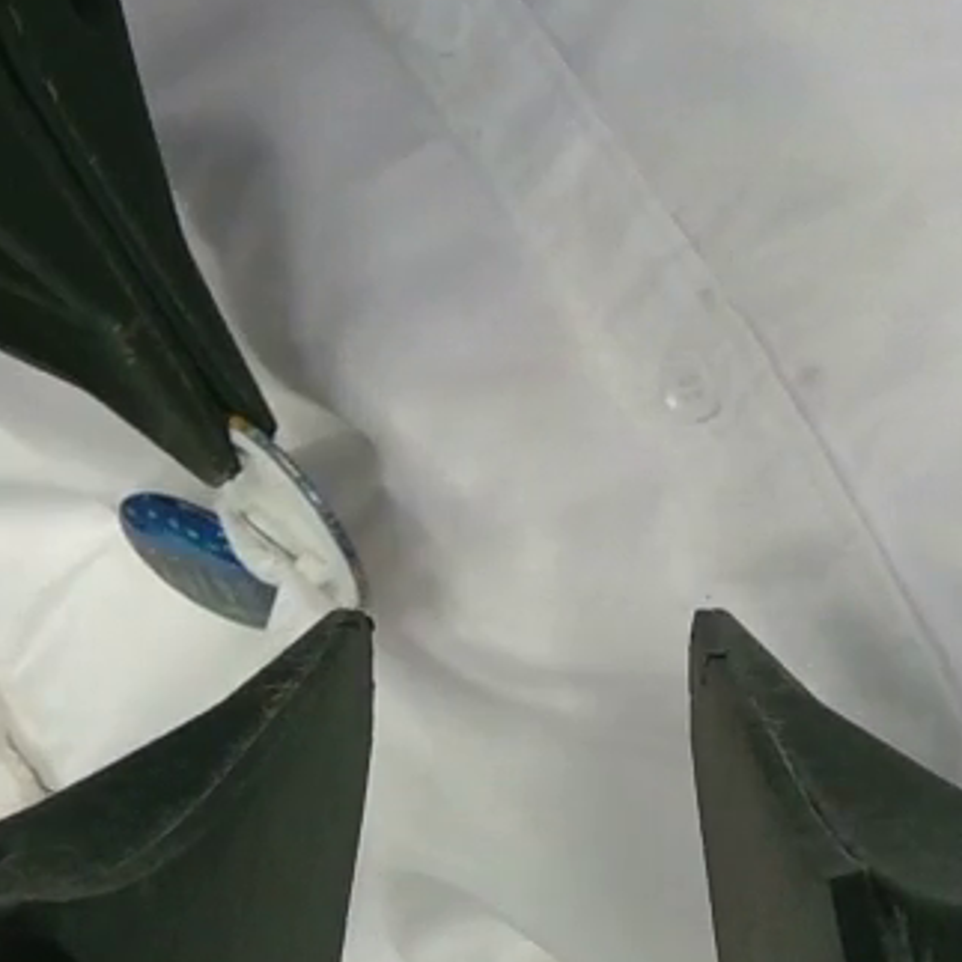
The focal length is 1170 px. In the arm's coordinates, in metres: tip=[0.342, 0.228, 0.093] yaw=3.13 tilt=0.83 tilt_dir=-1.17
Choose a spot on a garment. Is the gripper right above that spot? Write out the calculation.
Garment: pixel (909, 215)
Going straight down, the gripper lands at: (684, 550)
Error right in the picture ≈ 0.036 m
Error up in the picture ≈ 0.056 m
Picture right, in the arm's axes = (cos(yaw), sin(yaw)) = (cos(3.13), sin(3.13)) = (-1.000, 0.012)
Picture up, in the arm's axes = (-sin(yaw), cos(yaw)) = (-0.012, -1.000)
Move = error right · picture right + error up · picture up = 0.036 · (-1.000, 0.012) + 0.056 · (-0.012, -1.000) = (-0.037, -0.056) m
Goal = tip + move = (0.342, 0.228) + (-0.037, -0.056) = (0.305, 0.172) m
Length of the move = √((-0.037)² + (-0.056)²) = 0.067 m
Lined up (within 0.02 m)? 0.067 ≥ 0.02, so no
